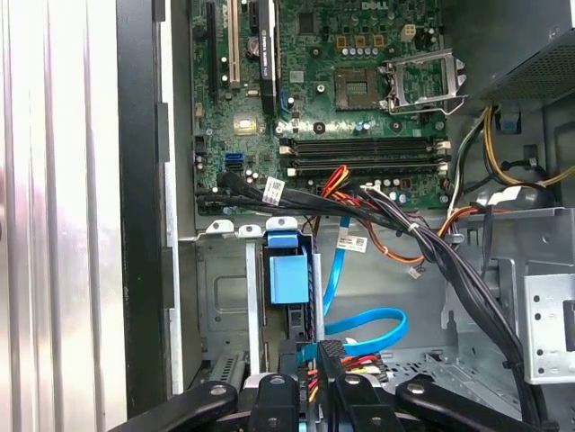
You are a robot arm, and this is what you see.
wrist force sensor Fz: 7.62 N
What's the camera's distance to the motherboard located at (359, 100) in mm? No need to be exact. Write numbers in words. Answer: three hundred forty-six millimetres
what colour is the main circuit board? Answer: Green
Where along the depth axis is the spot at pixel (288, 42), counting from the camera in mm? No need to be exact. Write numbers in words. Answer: three hundred forty-nine millimetres
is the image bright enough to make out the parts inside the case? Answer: Yes, the lighting is bright enough to see the parts inside the case clearly.
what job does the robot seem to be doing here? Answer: Taking apart or servicing a desktop computer
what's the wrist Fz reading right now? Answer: The wrist Fz reading is 7.62 N.
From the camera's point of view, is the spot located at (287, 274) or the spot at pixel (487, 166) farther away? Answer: the spot at pixel (487, 166)
